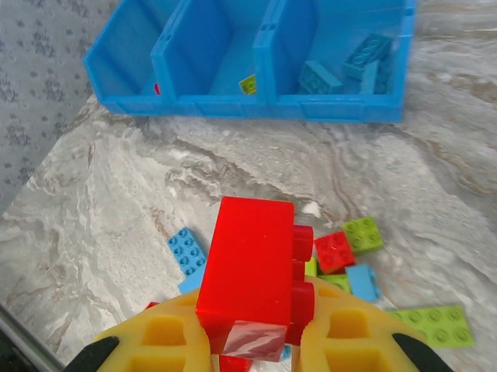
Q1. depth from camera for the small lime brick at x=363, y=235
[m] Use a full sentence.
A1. In this image, the depth of the small lime brick at x=363, y=235 is roughly 0.303 m.

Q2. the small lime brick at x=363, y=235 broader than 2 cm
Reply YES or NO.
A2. YES

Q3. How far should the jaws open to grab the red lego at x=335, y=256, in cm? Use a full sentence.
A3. For the red lego at x=335, y=256, the width is 3.3 cm.

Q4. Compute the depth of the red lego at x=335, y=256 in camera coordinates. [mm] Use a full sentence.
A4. In camera coordinates, the red lego at x=335, y=256 has a depth of 286 mm.

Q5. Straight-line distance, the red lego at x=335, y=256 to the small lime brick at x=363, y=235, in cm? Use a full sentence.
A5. The red lego at x=335, y=256 and the small lime brick at x=363, y=235 are 4.0 cm apart.

